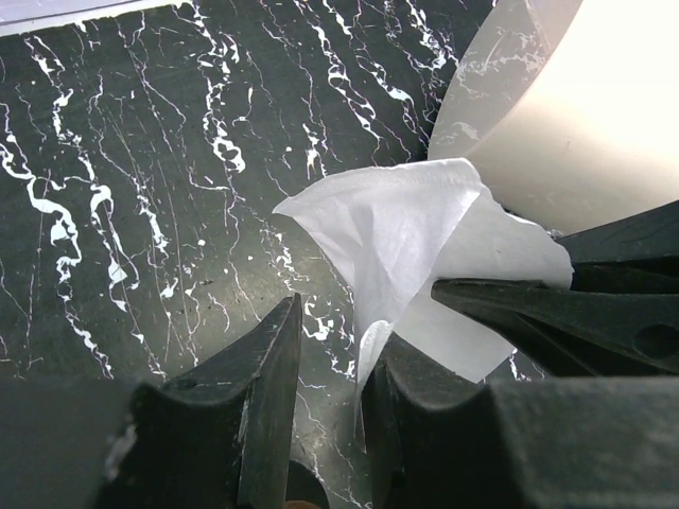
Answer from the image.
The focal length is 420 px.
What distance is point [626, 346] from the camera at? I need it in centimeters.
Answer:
Looks like 9.6 cm.
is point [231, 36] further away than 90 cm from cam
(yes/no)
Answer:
no
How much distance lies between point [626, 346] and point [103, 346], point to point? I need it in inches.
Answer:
About 15.1 in apart.
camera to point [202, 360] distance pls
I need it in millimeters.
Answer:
It's roughly 383 mm from the lens.
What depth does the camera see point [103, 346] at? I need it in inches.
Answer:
Roughly 14.3 in from the viewpoint.
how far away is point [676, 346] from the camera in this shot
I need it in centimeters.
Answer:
9.0 cm or so.
